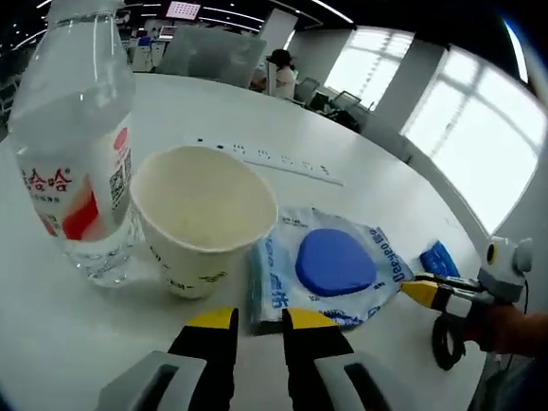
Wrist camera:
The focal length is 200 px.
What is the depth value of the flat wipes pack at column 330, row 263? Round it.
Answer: ~7 in.
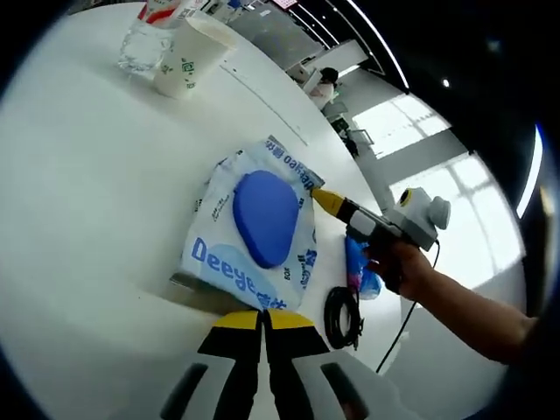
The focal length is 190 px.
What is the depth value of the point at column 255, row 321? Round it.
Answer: ~3 in.
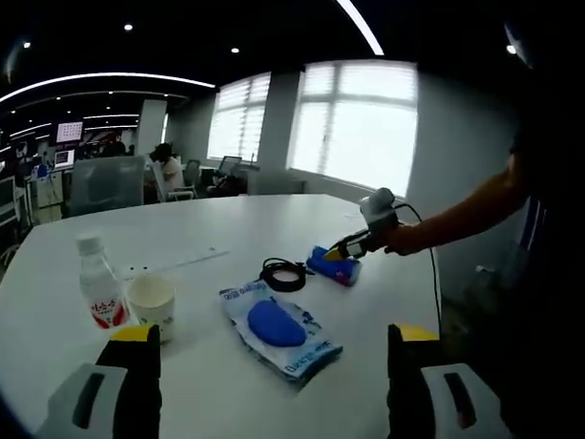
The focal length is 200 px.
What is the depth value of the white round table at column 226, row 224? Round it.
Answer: ~27 in.
